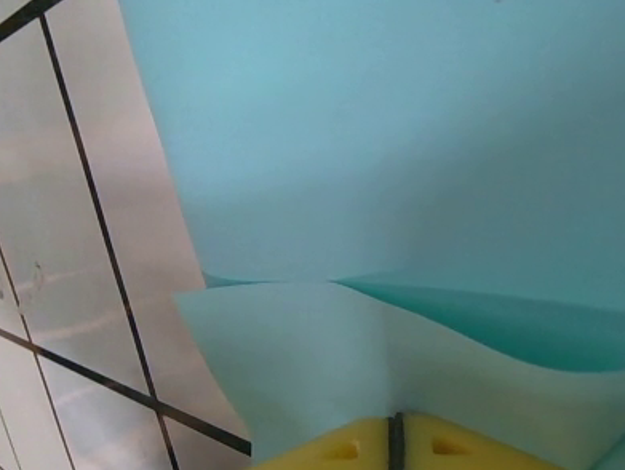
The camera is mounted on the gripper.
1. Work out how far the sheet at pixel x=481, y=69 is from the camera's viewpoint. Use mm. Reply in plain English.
66 mm.
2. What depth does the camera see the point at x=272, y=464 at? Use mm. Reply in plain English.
77 mm.
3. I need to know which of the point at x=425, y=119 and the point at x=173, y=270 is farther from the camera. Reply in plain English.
The point at x=173, y=270 is farther.
